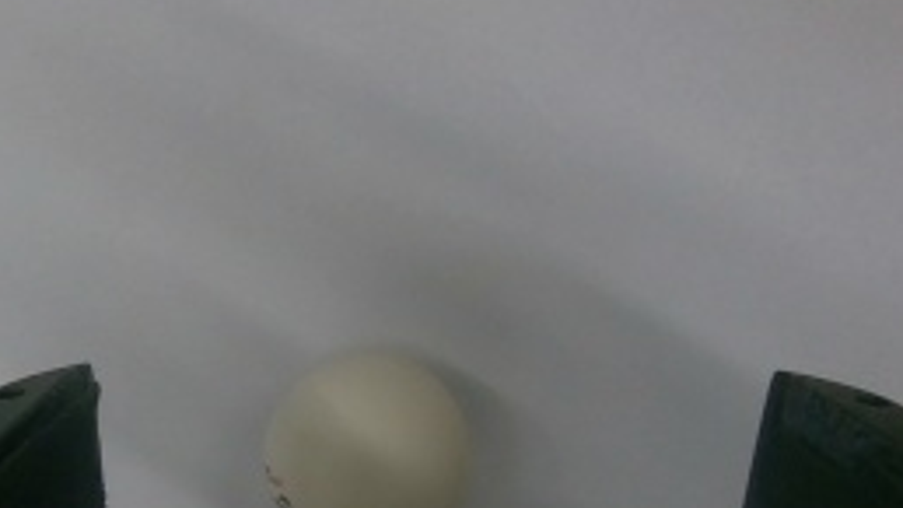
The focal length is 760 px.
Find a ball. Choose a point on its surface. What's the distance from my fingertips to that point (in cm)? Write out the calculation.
Where the fingertips would meet: pixel (405, 408), depth ≈ 11.2 cm
Ball: pixel (369, 432), depth ≈ 13.6 cm
Forward = object depth - fingertip depth = 13.6 - 11.2 = 2.4 cm
Right of the fingertips ≈ -0.5 cm
Down from the fingertips ≈ 0.6 cm
Distance = sqrt(forward^2 + right^2 + down^2) = sqrt(2.4^2 + (-0.5)^2 + 0.6^2) = 2.5 cm
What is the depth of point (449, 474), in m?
0.140
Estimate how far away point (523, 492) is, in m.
0.171
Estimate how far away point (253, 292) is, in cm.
18.2
